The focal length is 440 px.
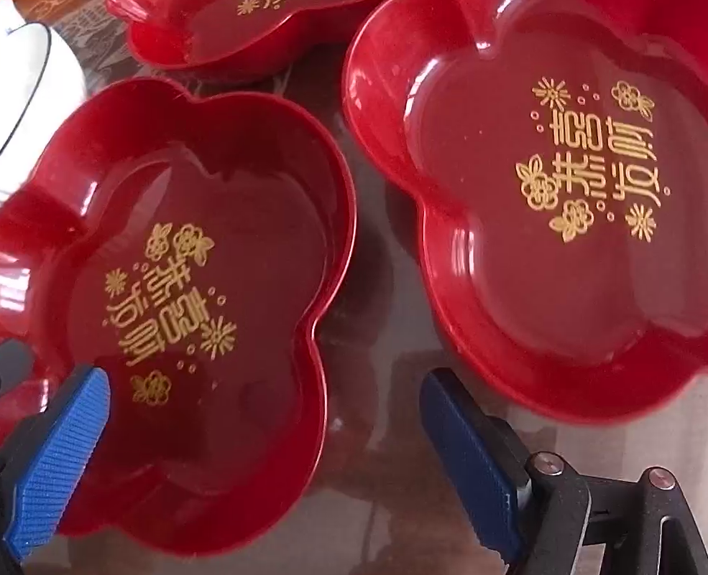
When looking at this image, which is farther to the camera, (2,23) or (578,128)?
(2,23)

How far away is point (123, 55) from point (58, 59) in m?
0.08

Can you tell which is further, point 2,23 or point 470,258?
point 2,23

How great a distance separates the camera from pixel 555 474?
7.6 centimetres

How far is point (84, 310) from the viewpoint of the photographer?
0.557 feet

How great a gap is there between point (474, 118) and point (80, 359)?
0.618 ft

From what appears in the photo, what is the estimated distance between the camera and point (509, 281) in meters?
0.14

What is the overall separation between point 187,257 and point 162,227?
0.79 inches

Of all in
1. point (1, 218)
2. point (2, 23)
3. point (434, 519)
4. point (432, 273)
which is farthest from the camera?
point (2, 23)

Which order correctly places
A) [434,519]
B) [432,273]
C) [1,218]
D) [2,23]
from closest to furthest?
[432,273] → [434,519] → [1,218] → [2,23]

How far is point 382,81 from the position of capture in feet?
0.44

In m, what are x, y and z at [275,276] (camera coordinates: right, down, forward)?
(-0.027, -0.004, 0.152)

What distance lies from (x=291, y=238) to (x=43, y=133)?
121 mm

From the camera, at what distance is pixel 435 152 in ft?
0.48

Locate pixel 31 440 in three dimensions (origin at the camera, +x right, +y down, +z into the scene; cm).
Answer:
(-6.2, 3.3, 6.8)

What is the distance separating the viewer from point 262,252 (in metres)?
0.15

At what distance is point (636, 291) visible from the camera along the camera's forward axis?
4.98 inches

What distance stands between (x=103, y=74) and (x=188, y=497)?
23.8 cm

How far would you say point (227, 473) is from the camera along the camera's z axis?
0.14 metres

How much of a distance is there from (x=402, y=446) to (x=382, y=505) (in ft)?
0.07

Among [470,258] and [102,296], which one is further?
[102,296]

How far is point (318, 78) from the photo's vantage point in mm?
175

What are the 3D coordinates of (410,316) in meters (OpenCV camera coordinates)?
(0.019, 0.010, 0.148)
